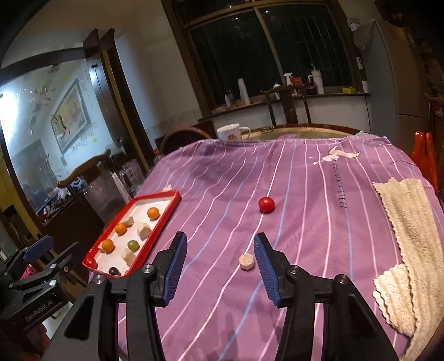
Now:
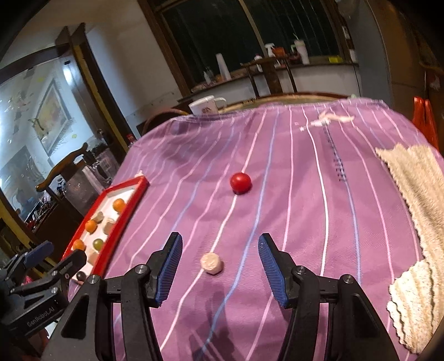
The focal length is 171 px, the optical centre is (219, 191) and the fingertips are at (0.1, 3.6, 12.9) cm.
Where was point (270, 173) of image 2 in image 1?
[289, 199]
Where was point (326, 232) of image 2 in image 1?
[328, 242]
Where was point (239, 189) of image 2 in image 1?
[265, 209]
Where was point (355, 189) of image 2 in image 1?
[353, 213]
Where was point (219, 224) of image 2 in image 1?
[251, 234]
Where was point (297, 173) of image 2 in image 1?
[309, 200]
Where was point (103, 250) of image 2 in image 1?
[141, 251]
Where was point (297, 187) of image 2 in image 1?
[309, 210]
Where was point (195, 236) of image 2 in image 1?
[231, 243]
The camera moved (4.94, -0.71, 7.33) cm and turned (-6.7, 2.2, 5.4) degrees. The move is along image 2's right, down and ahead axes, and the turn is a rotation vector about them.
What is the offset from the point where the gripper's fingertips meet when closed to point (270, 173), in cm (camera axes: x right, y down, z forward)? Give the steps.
Same point in image 1: (289, 199)
Lens distortion: too large to triangulate
Depth by eye ≈ 27.3 cm
Right of the camera ≈ 8.5 cm
Down from the camera ≈ -2.9 cm
Offset = (right, down, depth) − fingertips = (8.5, -2.9, 27.3) − (0.1, 3.6, 12.9) = (8.4, -6.5, 14.4) cm
Would closing now pinch that exact spot? no
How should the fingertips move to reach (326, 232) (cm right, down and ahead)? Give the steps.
Same point in image 1: (328, 242)
Lens distortion: too large to triangulate
Depth by eye ≈ 16.0 cm
Right of the camera ≈ 12.0 cm
Down from the camera ≈ 4.6 cm
Offset = (right, down, depth) − fingertips = (12.0, 4.6, 16.0) − (0.1, 3.6, 12.9) = (11.9, 1.0, 3.1) cm
Would closing now pinch that exact spot? no
